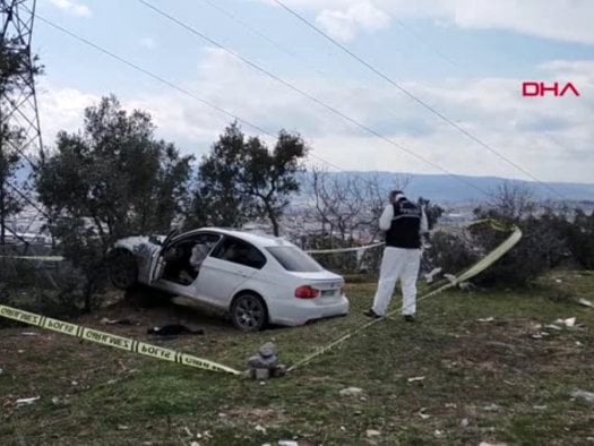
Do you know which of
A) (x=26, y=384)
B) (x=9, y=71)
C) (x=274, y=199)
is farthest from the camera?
(x=274, y=199)

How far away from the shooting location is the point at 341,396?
637 cm

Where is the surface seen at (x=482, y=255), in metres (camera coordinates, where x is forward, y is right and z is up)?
(15.00, 3.63, -0.63)

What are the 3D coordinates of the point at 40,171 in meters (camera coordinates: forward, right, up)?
(11.99, -4.08, 0.82)

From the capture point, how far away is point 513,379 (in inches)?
282

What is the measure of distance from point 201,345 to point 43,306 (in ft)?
11.7

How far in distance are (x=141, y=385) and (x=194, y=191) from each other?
13.0 meters

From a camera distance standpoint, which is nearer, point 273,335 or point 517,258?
point 273,335

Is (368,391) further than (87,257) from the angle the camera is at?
No

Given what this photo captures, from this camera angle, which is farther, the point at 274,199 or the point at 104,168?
the point at 274,199

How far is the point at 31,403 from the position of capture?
20.8 feet

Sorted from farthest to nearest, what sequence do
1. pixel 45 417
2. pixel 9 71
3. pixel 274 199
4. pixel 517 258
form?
pixel 274 199, pixel 517 258, pixel 9 71, pixel 45 417

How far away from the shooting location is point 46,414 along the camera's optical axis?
233 inches

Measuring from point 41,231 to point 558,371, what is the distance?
8.18 metres

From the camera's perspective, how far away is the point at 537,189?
2290 centimetres

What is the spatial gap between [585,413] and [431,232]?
999 centimetres

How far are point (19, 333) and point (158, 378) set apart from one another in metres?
3.85

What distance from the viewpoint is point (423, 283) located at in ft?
51.6

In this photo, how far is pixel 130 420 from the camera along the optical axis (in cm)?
564

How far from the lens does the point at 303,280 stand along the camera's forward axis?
35.0 ft

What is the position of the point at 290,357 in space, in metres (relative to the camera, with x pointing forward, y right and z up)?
(8.12, -0.07, -1.43)

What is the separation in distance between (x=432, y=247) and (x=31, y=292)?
815 cm

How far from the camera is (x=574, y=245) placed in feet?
77.6
